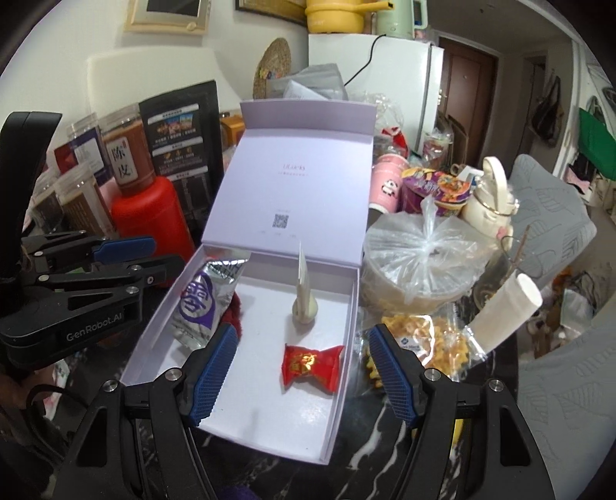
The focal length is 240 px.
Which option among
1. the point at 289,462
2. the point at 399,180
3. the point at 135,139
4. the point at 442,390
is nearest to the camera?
the point at 442,390

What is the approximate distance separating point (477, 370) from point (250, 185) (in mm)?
416

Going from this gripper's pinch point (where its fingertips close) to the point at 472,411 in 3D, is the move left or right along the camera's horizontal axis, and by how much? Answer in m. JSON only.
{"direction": "right", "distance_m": 0.062}

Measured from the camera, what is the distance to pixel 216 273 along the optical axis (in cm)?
23.9

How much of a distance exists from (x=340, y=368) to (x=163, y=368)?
0.706 ft

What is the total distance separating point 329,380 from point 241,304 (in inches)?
6.21

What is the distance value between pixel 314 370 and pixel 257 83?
1.897 ft

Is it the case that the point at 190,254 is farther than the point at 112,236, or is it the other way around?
the point at 190,254

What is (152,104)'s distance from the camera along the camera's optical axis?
9.62 inches

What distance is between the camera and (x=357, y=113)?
0.308m

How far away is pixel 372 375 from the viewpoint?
0.736 ft

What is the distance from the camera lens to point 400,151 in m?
0.553

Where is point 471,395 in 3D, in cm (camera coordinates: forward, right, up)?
(6.2, 6.3, -5.0)

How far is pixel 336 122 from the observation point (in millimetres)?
330

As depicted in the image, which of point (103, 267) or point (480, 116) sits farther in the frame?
point (480, 116)

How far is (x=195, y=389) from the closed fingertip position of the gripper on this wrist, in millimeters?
73

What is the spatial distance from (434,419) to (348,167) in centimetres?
32.6

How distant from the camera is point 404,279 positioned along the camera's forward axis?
22.9 cm

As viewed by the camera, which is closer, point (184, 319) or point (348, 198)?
point (184, 319)

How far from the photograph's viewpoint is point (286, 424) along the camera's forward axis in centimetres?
20.5

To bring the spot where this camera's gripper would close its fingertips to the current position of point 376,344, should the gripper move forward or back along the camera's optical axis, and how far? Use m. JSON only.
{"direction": "back", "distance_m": 0.025}

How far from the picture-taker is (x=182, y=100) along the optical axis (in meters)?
0.259

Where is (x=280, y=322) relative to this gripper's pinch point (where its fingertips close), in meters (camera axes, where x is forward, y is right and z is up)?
(0.165, -0.029, -0.040)

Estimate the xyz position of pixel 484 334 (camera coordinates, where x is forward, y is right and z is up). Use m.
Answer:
(0.220, 0.225, -0.090)

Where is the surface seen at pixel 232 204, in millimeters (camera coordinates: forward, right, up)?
(326, -102, 84)

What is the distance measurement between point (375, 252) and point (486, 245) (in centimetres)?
14.3

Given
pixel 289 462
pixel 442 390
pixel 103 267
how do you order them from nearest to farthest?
pixel 442 390 → pixel 103 267 → pixel 289 462
